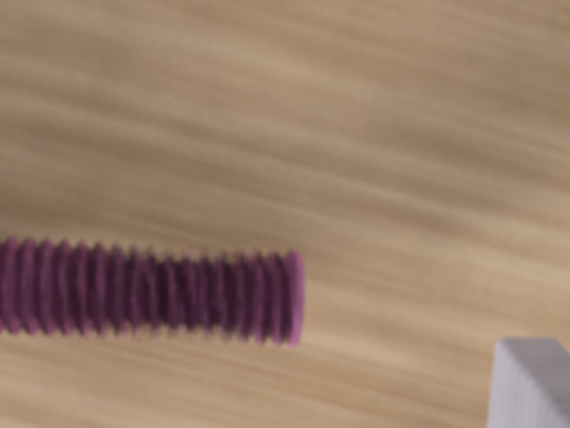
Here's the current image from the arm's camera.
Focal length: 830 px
(1) What's the camera depth reading for the spot at pixel (156, 188)?
a: 3 inches
b: 10 inches
c: 6 inches
d: 18 inches
Solution: c
(2) What distance separates the spot at pixel (91, 57) from the camera?
a: 5 inches
b: 9 inches
Solution: a
(3) Estimate how far from the lens the spot at pixel (368, 108) is.
a: 6 inches
b: 4 inches
c: 12 inches
d: 8 inches
Solution: a
(4) Estimate, in the real 3D scene, the distance from the spot at pixel (156, 188) to the spot at pixel (250, 48). Answer in inches. A rough figure will do.
Solution: 1 inch
(5) What's the camera depth reading for the spot at pixel (400, 110)?
a: 6 inches
b: 11 inches
Solution: a
(6) In this picture, how far from the camera is the spot at pixel (250, 48)?
a: 3 inches
b: 19 inches
c: 5 inches
d: 10 inches
Solution: c
